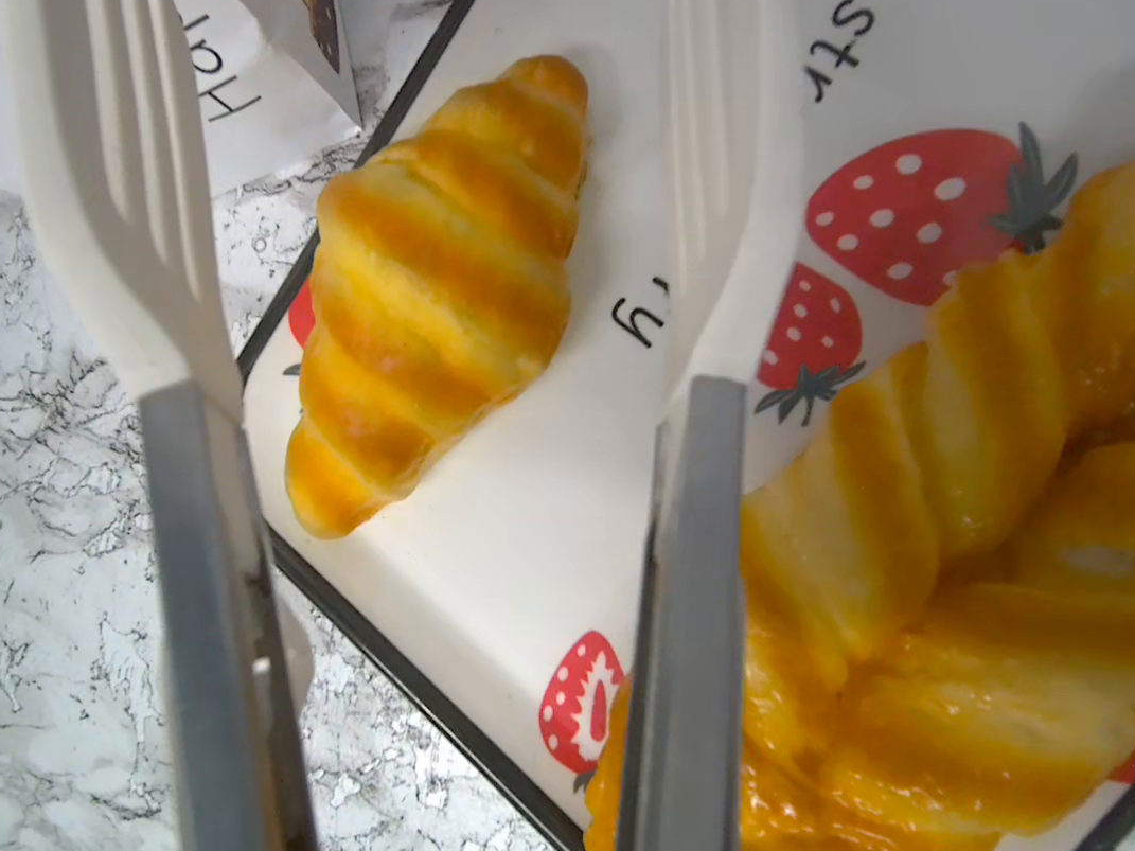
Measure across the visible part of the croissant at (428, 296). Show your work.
Actual span: about 7.4 cm
Opposite edges: (310, 281), (568, 314)
Span in the image = sqrt((568 - 310)^2 + (314 - 281)^2) = 260 px
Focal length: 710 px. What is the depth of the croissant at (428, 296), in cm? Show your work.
Depth = focal length * actual span / span in the image = 710 * 7.4 / 260 = 20.2 cm
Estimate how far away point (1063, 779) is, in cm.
15.4
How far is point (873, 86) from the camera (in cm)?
20.1
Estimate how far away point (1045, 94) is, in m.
0.189
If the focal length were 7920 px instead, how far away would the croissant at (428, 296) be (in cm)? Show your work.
Depth = focal length * actual span / span in the image = 7920 * 7.4 / 260 = 225.4 cm
